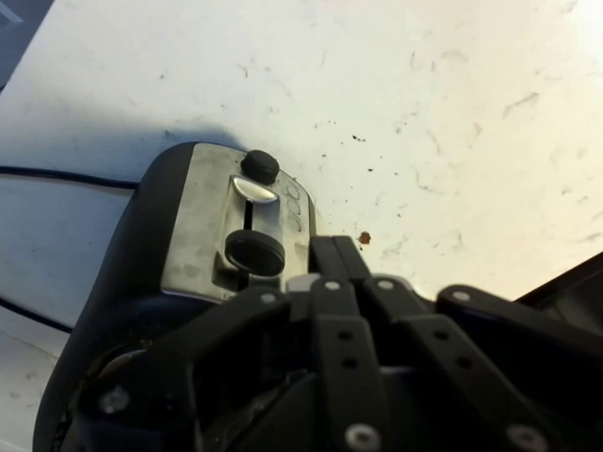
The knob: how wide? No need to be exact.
3 centimetres
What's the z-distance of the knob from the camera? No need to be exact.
34 centimetres
